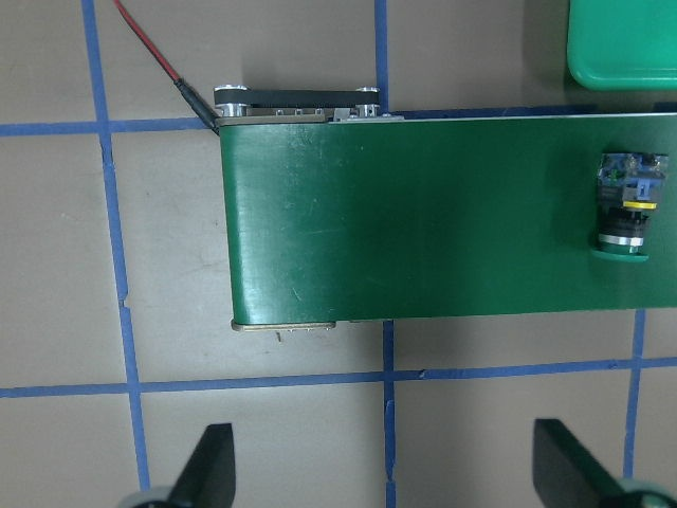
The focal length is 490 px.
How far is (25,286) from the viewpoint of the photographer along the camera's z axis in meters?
0.44

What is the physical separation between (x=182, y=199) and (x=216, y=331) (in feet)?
0.41

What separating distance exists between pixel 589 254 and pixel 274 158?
0.832 ft

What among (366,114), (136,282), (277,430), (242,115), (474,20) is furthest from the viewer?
(277,430)

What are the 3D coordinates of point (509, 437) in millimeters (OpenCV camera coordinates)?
(165, 184, 486)

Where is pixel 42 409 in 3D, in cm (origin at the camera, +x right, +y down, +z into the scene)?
(-28.6, 14.9, 46.5)

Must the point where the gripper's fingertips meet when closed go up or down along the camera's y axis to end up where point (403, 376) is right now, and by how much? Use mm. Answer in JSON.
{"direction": "down", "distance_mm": 60}

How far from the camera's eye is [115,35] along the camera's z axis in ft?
1.32

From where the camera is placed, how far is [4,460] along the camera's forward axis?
47.4 cm

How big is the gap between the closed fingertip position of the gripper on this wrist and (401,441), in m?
0.35

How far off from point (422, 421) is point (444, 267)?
0.19 meters

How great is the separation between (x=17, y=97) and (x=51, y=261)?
0.466 ft

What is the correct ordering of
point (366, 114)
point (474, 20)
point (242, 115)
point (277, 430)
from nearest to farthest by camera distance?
point (242, 115) → point (366, 114) → point (474, 20) → point (277, 430)

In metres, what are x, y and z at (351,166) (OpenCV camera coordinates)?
(0.006, -0.064, 0.360)

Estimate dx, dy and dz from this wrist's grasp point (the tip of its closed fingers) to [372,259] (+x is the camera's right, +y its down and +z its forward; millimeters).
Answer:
(11, -53, 212)

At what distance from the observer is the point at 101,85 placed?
0.41 meters

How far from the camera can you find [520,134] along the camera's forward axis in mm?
361

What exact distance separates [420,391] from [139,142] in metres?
0.34

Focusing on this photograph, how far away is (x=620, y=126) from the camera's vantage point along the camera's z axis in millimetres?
365

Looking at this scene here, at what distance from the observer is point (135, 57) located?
16.03 inches

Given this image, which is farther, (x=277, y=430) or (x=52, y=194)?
(x=277, y=430)

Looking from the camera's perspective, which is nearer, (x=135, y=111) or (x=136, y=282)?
(x=135, y=111)

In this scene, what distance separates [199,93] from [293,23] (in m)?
0.10

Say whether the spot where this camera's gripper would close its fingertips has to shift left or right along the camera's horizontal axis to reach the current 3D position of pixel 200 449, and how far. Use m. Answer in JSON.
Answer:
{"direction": "left", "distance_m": 0.049}

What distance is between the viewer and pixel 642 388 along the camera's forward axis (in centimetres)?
48.0

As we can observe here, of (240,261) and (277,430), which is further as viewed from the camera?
(277,430)

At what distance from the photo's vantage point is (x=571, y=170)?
1.212ft
